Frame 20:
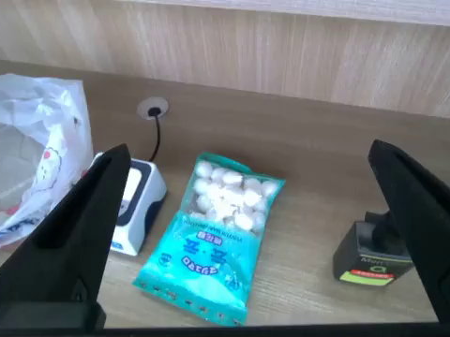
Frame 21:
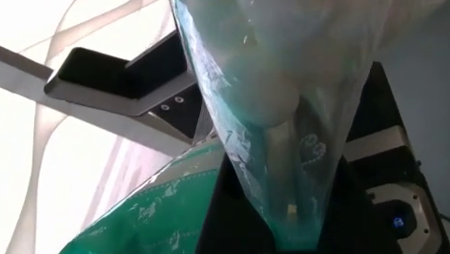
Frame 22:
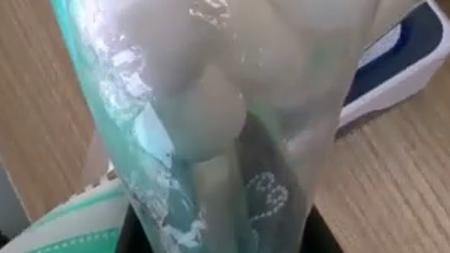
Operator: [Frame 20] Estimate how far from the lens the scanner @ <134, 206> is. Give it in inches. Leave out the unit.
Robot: 14.8
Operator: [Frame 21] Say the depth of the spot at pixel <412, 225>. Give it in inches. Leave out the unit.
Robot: 20.1
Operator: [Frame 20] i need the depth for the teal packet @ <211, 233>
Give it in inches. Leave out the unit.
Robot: 14.7
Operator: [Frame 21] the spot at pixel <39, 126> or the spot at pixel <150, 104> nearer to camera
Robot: spot at pixel <150, 104>
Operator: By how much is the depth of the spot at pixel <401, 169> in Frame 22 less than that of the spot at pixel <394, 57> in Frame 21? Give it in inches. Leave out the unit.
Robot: 50.7
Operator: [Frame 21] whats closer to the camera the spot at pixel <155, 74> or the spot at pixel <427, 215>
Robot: spot at pixel <155, 74>
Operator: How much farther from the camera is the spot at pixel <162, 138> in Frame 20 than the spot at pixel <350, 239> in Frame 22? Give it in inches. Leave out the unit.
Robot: 10.2
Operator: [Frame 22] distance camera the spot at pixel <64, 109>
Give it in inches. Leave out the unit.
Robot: 12.0
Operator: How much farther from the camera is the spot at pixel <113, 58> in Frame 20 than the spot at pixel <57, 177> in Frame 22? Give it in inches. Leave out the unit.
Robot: 11.6
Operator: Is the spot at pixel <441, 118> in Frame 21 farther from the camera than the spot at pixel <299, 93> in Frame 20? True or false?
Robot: True.
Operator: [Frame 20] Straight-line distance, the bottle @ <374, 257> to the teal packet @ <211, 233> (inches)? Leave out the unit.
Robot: 7.1
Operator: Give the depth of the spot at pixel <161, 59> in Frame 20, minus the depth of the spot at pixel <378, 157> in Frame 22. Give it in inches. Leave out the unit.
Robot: 11.0
